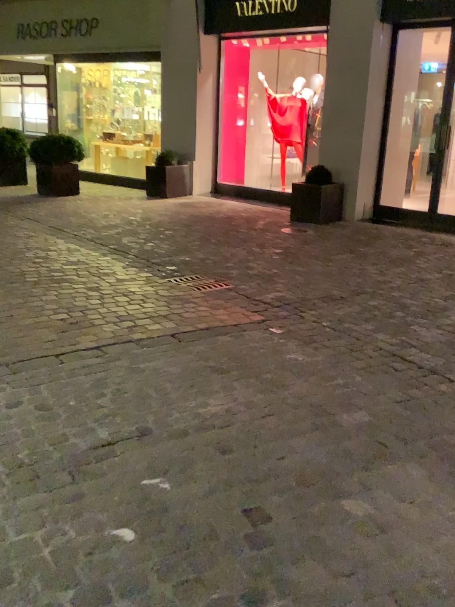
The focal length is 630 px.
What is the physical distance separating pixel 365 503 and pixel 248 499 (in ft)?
1.30

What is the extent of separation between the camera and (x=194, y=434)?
2600 millimetres

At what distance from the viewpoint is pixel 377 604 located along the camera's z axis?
5.58 feet

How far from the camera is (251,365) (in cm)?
336

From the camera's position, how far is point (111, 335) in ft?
12.3

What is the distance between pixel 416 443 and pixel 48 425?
152cm

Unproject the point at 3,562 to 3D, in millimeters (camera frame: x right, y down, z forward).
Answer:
(-636, 736, 1828)

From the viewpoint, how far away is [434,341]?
3.91 meters

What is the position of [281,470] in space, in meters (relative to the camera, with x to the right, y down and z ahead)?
(0.20, 0.62, 2.35)

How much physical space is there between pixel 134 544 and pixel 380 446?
1.12 m

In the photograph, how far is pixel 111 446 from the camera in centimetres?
248

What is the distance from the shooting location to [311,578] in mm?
1794

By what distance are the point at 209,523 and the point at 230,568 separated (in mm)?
219

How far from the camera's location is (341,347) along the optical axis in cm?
372

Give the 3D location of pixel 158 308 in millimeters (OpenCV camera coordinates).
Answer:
(-465, 34, 4310)

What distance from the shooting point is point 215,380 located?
10.3ft
